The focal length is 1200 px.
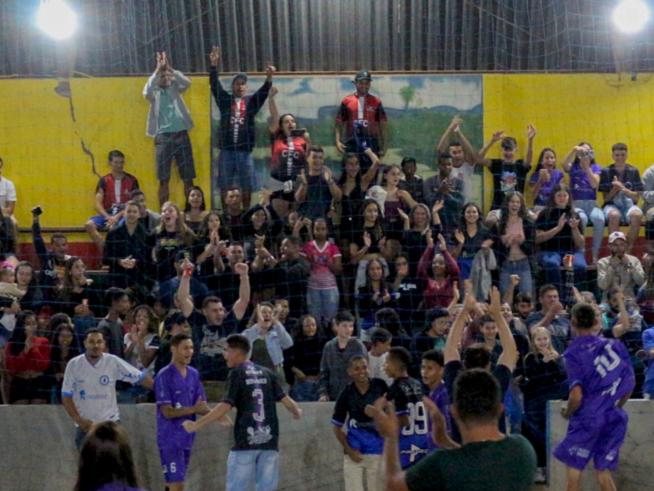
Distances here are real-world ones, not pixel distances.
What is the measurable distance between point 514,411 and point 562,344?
4.36 feet

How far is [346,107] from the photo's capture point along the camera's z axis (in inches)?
686

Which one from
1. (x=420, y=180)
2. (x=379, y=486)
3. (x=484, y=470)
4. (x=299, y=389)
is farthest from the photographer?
(x=420, y=180)

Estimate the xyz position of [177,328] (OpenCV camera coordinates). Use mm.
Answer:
(-1664, 927, 13411)

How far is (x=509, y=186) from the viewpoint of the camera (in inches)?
653

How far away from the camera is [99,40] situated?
2008 cm

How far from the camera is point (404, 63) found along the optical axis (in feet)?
68.4

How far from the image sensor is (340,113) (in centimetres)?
1748

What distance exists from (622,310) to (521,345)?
1379 millimetres

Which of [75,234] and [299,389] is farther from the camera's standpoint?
[75,234]

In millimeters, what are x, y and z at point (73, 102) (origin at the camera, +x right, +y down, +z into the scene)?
(-3921, -2198, 18762)

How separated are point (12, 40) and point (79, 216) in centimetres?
388

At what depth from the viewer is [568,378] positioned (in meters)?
10.2

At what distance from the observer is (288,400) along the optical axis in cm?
1157

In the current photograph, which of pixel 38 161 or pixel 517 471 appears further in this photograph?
pixel 38 161

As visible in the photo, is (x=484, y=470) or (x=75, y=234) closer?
(x=484, y=470)

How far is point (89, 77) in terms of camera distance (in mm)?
18883

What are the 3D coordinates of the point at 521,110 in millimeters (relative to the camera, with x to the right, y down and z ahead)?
(3089, -2138, 19078)

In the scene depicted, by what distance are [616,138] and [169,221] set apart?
7.59 metres

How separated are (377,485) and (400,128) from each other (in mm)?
8254

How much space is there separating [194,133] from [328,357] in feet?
21.6

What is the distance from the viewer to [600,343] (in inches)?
395

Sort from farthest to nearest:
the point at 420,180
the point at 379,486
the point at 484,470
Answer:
1. the point at 420,180
2. the point at 379,486
3. the point at 484,470
